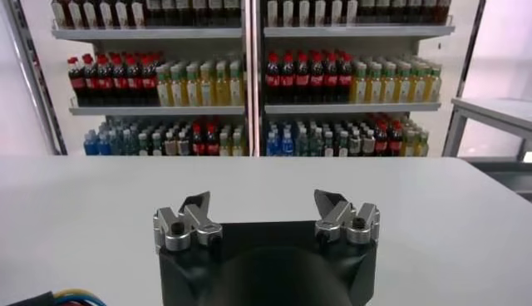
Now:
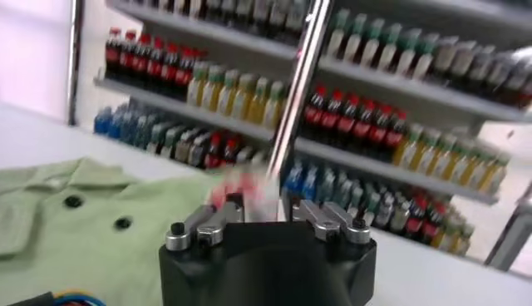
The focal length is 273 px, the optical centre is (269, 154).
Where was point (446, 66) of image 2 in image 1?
[371, 5]
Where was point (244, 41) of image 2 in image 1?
[192, 33]
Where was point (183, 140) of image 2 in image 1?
[169, 138]
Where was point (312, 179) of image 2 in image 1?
[289, 135]
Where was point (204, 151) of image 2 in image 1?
[190, 142]
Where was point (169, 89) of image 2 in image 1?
[141, 97]
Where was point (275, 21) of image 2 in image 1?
[214, 6]
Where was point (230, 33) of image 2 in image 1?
[177, 30]
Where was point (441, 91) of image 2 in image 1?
[373, 26]
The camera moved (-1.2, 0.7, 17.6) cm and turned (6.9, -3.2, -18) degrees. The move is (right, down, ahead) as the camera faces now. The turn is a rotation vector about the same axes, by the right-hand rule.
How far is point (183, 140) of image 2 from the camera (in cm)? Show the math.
In image 1: (169, 138)
Lens distortion: small
Corrected for the turn = (169, 138) rotated by (-6.9, 3.2, 18) degrees = (191, 143)
Shift in x = 191 - 183 = 8 px, too small to triangulate
Estimated depth ≈ 128.1 cm
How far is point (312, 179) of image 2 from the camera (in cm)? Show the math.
In image 1: (289, 135)
Lens distortion: small
Corrected for the turn = (289, 135) rotated by (-6.9, 3.2, 18) degrees = (304, 177)
Shift in x = 304 - 312 = -8 px, too small to triangulate
Estimated depth ≈ 124.0 cm
